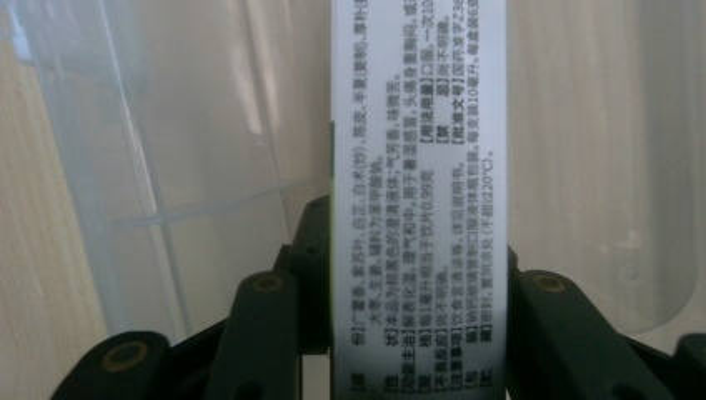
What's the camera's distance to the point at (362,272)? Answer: About 6.4 cm from the camera.
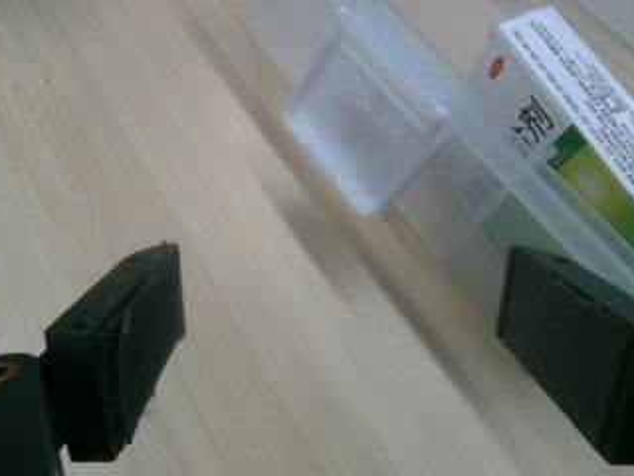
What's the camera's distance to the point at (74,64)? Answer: About 26.9 cm from the camera.
